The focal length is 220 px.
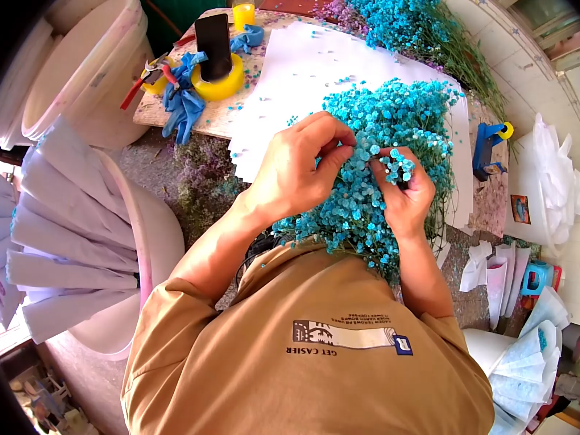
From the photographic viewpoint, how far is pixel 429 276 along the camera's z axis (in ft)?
0.980

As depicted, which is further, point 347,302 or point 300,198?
point 347,302

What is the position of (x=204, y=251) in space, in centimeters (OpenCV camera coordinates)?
(-11.1, 4.2, 26.9)

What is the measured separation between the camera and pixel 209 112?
0.466 meters

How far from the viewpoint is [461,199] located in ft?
1.542

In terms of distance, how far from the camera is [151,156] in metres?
1.082

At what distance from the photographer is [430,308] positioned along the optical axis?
31.1 cm

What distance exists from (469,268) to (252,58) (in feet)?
5.477

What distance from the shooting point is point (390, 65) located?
465 mm

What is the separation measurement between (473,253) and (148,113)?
6.006 ft

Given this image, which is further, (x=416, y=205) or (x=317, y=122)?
(x=416, y=205)

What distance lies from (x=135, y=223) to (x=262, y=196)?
1.503ft

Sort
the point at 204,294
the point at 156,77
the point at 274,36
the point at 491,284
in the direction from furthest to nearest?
the point at 491,284
the point at 274,36
the point at 156,77
the point at 204,294

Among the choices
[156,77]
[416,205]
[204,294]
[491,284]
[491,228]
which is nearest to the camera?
[416,205]

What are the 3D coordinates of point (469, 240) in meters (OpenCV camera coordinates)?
(1.265, 0.154, 1.200)

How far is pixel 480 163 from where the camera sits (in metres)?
0.479

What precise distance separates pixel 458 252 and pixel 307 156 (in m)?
1.515

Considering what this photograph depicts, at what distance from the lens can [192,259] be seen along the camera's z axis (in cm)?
27.9

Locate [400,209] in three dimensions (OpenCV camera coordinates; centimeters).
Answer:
(13.4, -1.0, 24.9)

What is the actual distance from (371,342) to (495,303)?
1.922m

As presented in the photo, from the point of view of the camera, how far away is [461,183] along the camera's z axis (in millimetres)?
475

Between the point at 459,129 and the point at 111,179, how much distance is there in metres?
1.093
